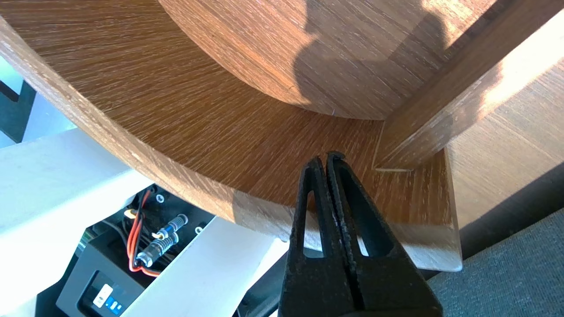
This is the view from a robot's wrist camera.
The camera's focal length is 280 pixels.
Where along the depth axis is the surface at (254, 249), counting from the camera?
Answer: About 0.236 m
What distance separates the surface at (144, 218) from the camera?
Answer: About 0.392 m
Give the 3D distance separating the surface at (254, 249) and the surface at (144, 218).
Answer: About 0.230 m
